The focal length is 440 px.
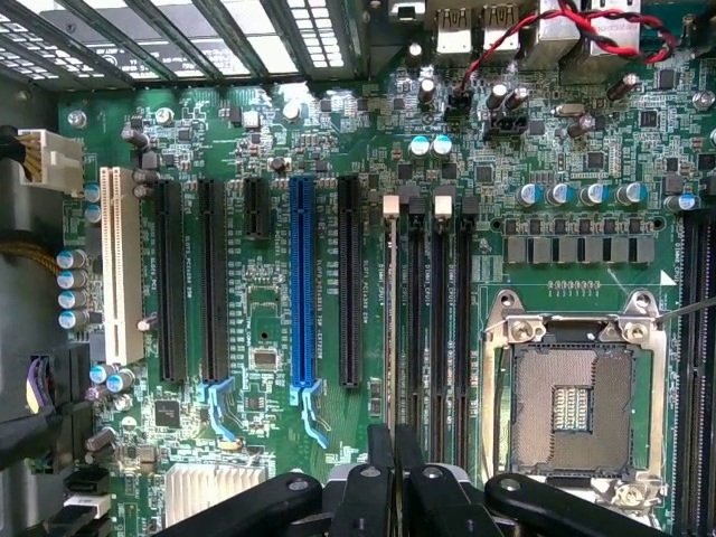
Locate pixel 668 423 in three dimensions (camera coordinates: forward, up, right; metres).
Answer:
(0.187, -0.064, 0.134)

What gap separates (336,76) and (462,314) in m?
0.117

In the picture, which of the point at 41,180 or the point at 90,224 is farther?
the point at 90,224

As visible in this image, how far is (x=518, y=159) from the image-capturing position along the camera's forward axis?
18.7 centimetres

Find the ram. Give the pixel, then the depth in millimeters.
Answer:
(391, 290), 189 millimeters

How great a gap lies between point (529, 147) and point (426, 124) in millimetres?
45

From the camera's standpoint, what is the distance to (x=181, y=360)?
20.1cm

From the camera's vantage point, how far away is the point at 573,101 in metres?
0.184

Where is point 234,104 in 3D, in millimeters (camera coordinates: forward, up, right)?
(196, 76, -55)

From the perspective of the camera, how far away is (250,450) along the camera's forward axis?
203 mm

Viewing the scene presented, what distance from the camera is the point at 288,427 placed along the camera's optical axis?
0.201m

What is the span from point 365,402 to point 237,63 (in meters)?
0.154

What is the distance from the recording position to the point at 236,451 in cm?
20.4

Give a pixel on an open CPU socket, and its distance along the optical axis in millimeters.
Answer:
(574, 403), 189 millimeters

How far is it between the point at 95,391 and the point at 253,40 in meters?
0.163

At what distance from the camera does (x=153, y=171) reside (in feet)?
0.651

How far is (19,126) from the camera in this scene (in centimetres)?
19.0
